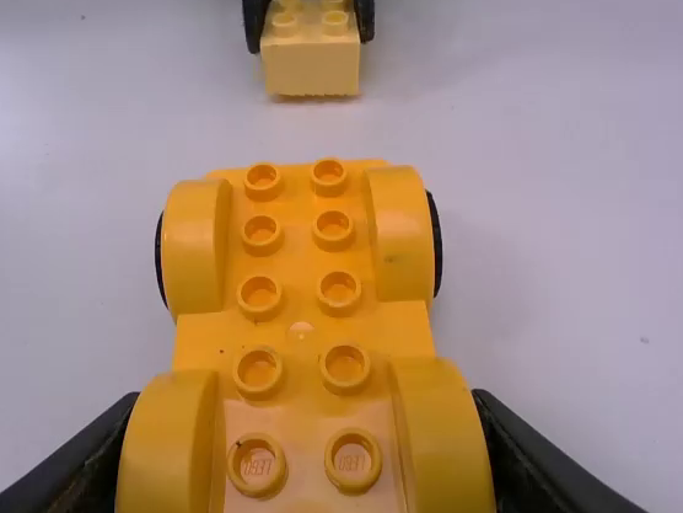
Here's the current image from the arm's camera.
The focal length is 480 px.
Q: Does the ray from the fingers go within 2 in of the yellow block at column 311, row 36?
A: Nope
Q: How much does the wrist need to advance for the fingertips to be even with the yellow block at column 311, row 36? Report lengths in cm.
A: About 10.8 cm
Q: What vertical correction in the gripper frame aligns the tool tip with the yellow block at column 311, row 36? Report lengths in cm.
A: Up by 6.5 cm
